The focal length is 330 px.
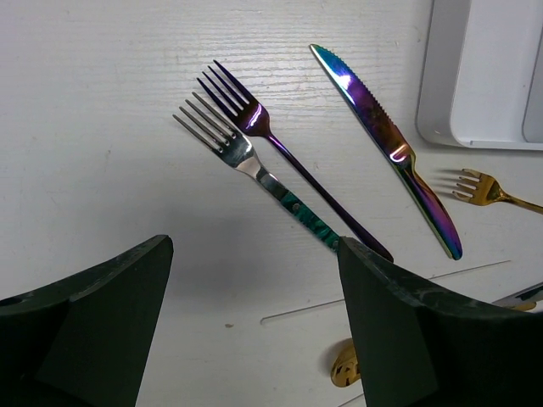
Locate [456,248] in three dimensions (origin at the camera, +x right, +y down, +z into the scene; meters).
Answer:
(0.167, 0.036, 0.288)

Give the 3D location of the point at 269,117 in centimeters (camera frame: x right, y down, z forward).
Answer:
(0.3, -6.6, 24.6)

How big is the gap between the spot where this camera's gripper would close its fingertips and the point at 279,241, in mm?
123

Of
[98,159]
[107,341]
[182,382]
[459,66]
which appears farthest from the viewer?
[182,382]

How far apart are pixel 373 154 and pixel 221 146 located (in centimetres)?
11.9

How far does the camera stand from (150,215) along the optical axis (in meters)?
0.254

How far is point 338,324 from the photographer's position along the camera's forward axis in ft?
0.972

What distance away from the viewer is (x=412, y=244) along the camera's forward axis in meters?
0.285

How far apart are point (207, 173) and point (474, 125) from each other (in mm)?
215

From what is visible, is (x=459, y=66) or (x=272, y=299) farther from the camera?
(x=272, y=299)

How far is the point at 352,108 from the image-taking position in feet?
0.825

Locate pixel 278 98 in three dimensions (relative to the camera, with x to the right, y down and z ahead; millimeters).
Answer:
(10, -79, 244)

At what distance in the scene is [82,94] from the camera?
228mm

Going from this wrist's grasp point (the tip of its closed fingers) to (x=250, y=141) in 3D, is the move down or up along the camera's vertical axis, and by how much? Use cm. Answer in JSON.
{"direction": "up", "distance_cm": 6.6}

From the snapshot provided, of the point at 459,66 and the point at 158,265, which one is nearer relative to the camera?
the point at 158,265

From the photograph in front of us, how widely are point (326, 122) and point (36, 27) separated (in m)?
0.206

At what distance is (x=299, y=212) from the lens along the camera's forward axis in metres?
0.258

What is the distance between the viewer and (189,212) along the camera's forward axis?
0.256 m

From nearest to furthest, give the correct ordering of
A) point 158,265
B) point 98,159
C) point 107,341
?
point 107,341 → point 158,265 → point 98,159

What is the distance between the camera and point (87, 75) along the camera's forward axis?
0.740 ft

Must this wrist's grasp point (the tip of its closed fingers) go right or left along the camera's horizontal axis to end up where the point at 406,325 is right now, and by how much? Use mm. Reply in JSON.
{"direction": "right", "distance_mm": 38}

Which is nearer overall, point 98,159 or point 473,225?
point 98,159

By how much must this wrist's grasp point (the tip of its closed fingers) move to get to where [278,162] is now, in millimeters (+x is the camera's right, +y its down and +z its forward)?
(16, -51, 105)

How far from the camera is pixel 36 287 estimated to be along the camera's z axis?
257 millimetres

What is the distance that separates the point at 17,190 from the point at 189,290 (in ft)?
0.480

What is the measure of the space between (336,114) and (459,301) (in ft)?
0.646
